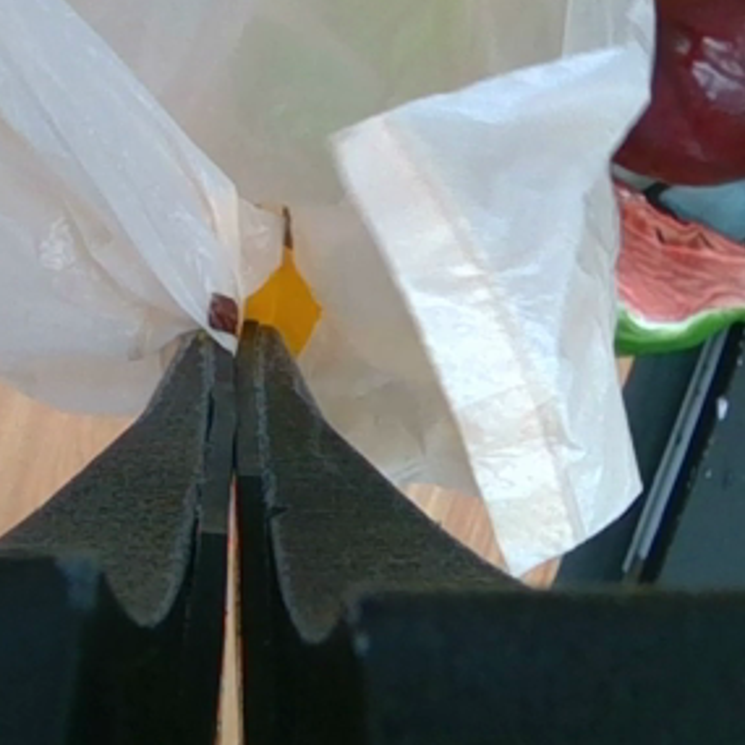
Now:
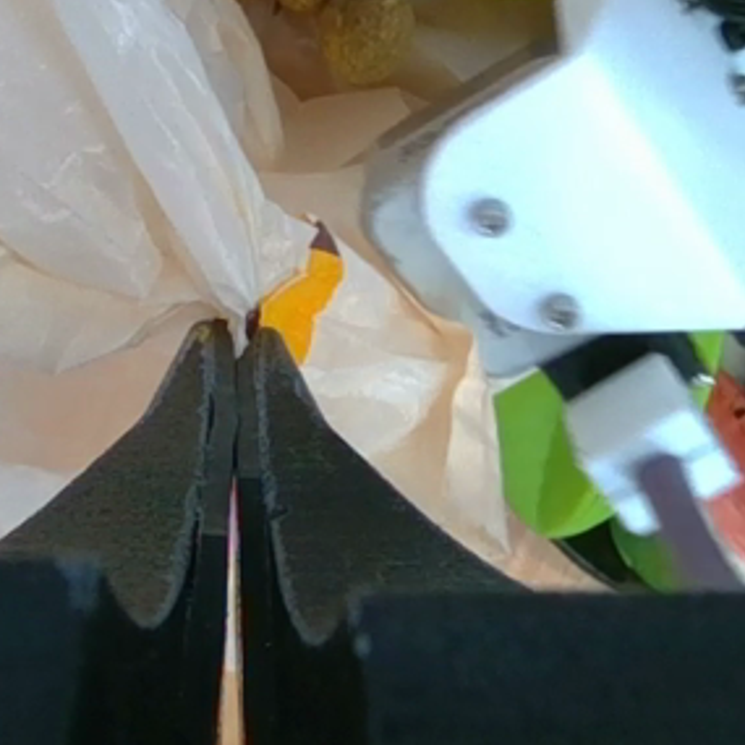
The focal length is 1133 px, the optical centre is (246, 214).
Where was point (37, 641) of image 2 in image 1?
on the gripper
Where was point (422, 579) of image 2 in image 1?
on the gripper
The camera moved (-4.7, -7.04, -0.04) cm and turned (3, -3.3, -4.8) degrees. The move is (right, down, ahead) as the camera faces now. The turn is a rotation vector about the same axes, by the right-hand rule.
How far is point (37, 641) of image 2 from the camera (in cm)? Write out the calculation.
Match in image 1: it moves with the camera, so can't triangulate
Estimated depth: about 3.3 cm
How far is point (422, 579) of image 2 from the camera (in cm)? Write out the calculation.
Match in image 1: it moves with the camera, so can't triangulate
Estimated depth: about 7.7 cm
